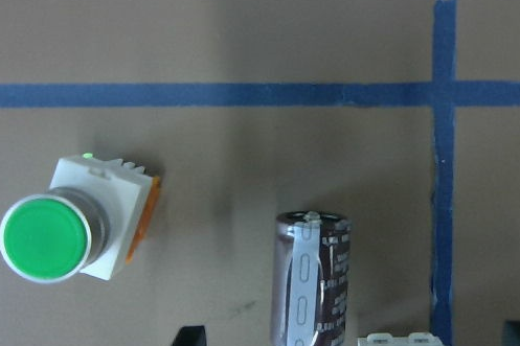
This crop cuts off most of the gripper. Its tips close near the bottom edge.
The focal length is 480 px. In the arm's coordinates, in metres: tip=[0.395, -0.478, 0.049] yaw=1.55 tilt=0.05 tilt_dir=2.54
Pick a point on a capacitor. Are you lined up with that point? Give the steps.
Capacitor: at (313, 238)
Spot straight below the gripper: (343, 309)
Gap right in the picture ≈ -0.012 m
Gap up in the picture ≈ 0.029 m
Picture right, in the arm's axes = (cos(yaw), sin(yaw)) = (cos(1.55), sin(1.55)) = (0.021, 1.000)
Picture up, in the arm's axes = (-sin(yaw), cos(yaw)) = (-1.000, 0.021)
Move = gap right × picture right + gap up × picture up = -0.012 × (0.021, 1.000) + 0.029 × (-1.000, 0.021) = (-0.029, -0.011) m
New position = tip + move = (0.395, -0.478) + (-0.029, -0.011) = (0.366, -0.489) m
Length of the move = √((-0.029)² + (-0.011)²) = 0.031 m
Lined up (within 0.02 m)? 0.031 ≥ 0.02, so no
